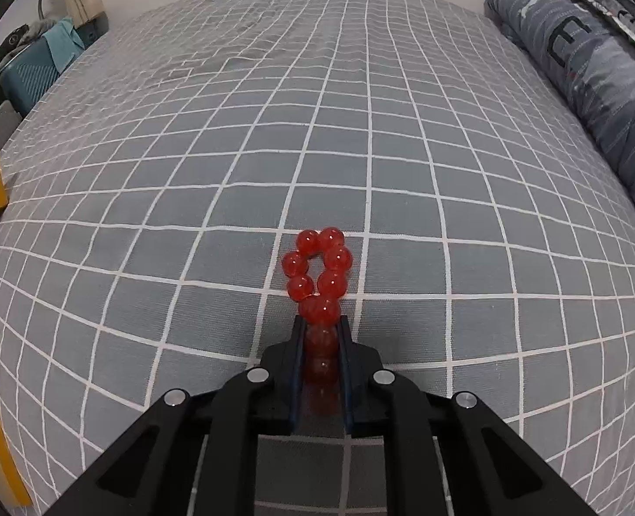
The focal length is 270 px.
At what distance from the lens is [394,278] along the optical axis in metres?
0.14

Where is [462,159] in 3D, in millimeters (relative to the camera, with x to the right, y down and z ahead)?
(122, -84, 193)

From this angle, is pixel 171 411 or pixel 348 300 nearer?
pixel 171 411

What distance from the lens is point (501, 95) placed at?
0.28m

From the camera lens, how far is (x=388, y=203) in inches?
6.46

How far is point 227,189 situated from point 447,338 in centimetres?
16.1

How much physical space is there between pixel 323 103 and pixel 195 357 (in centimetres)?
23.7

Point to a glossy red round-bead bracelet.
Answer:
[318, 271]

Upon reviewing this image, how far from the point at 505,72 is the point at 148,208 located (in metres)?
0.62

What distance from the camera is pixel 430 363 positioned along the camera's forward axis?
116 mm

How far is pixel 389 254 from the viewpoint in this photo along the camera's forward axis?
0.477 ft

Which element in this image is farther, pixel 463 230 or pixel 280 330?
pixel 463 230

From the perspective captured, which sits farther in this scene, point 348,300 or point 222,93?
point 222,93

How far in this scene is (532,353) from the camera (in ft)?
0.37

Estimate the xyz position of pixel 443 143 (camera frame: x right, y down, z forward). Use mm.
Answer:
(111, -102, 204)

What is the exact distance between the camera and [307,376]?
101 mm

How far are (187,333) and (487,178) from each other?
0.24 m

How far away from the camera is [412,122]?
0.716ft
